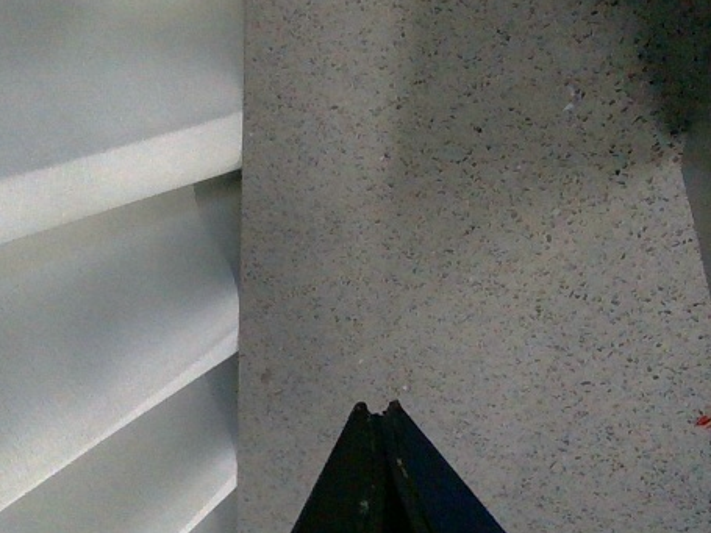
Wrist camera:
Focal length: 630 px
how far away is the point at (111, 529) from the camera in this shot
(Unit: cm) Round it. I'd estimate 39 centimeters.
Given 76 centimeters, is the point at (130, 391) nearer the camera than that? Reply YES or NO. YES.
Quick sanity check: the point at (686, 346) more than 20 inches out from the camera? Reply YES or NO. NO.
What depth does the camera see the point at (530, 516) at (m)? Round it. It's about 0.36 meters away.
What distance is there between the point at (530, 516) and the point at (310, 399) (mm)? I'd say 157 millimeters.
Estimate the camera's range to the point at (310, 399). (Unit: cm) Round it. It's 43 centimeters away.
